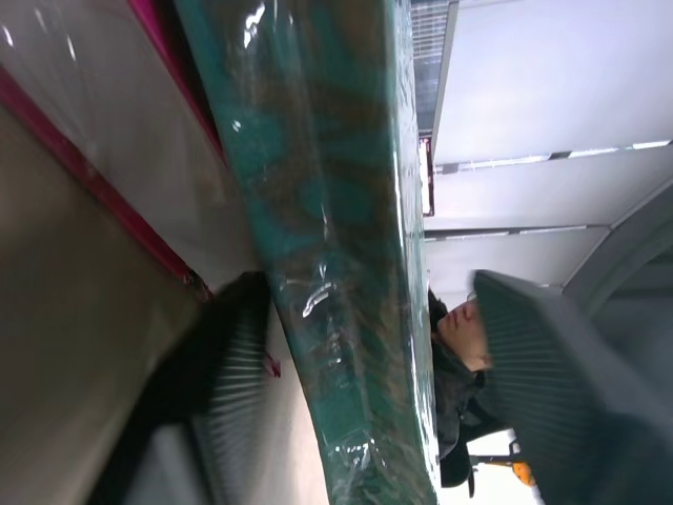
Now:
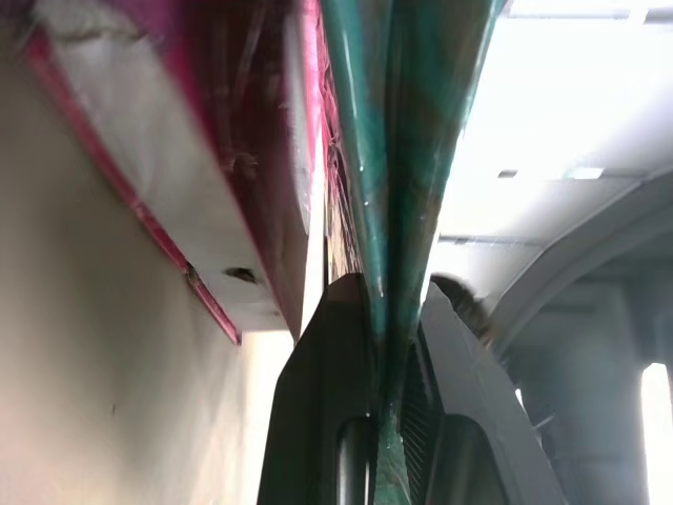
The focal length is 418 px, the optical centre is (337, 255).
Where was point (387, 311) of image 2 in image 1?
moved
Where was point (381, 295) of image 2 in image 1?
moved
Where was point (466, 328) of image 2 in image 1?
on the gripper
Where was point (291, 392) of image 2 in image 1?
on the gripper
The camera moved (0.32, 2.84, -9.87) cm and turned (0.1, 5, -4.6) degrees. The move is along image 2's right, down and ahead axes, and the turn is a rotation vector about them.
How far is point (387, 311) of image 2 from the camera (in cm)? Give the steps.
Same point in image 1: it moved, so can't triangulate
Estimated depth: about 6.7 cm
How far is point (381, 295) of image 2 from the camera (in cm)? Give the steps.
Same point in image 1: it moved, so can't triangulate
Estimated depth: about 6.6 cm
